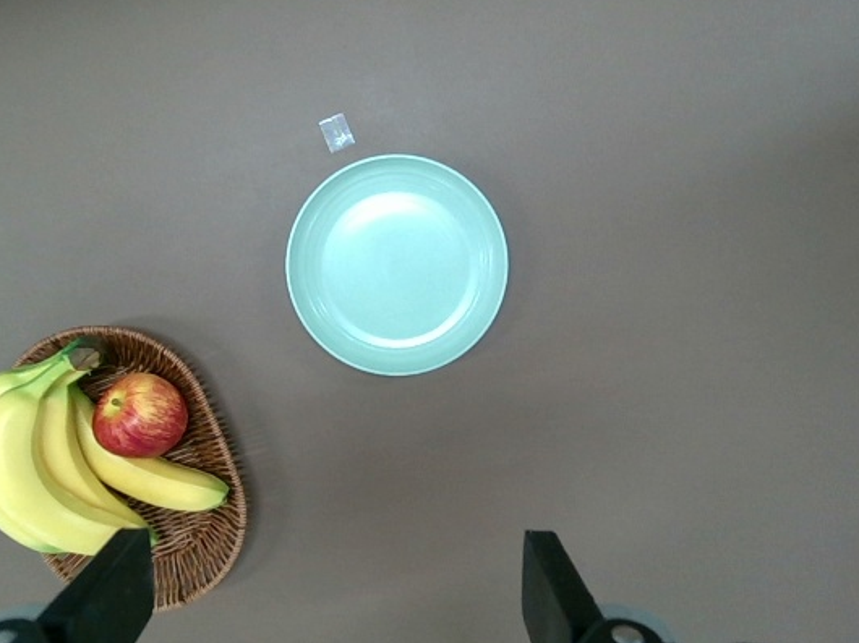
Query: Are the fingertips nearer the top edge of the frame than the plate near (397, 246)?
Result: no
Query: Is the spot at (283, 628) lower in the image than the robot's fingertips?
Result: yes
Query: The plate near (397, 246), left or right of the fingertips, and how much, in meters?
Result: 0.026 m right
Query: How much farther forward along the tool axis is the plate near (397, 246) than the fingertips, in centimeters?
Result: 42.4 cm
